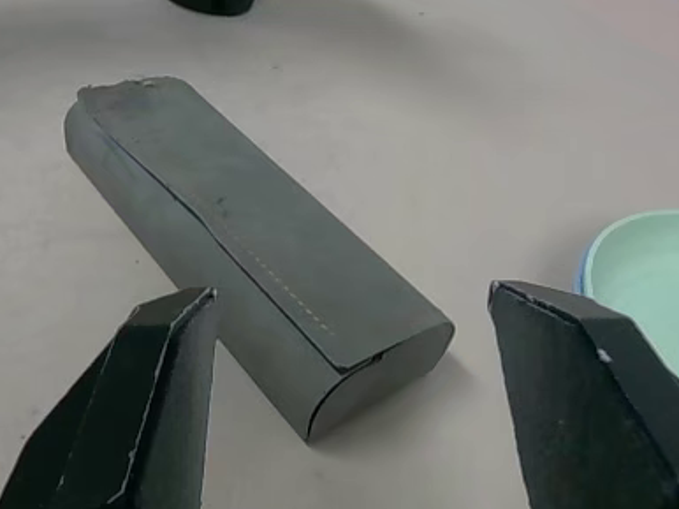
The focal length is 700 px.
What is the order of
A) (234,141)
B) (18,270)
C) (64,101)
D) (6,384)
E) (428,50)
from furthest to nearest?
(428,50) → (64,101) → (234,141) → (18,270) → (6,384)

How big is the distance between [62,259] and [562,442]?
177 millimetres

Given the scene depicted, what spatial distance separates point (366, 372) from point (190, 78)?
202 mm

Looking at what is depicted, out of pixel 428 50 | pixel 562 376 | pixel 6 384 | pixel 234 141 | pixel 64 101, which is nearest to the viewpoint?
pixel 562 376

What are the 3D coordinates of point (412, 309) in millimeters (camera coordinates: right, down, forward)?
(20, 15, 199)

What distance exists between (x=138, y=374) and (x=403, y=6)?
1.522 ft

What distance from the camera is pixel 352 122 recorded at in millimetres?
337

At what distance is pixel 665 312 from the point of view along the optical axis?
0.261 m

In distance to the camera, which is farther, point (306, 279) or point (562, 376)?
point (306, 279)

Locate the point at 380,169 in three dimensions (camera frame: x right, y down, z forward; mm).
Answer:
(18, -37, 309)

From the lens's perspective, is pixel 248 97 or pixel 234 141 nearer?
pixel 234 141

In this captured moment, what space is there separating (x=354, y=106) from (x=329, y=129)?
33 millimetres

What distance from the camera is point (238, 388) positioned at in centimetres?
19.6

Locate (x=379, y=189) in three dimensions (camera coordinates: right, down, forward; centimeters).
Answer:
(1.6, -2.7, 29.6)

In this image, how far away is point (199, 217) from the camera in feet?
0.681

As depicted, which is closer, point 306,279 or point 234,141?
point 306,279

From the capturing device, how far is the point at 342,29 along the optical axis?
1.400 feet

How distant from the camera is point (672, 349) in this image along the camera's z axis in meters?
0.249

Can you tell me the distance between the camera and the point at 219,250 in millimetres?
203

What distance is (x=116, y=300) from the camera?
0.209 metres

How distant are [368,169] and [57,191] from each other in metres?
0.132

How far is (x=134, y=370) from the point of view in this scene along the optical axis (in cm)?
7.2

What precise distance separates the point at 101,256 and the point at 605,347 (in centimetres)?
18.0
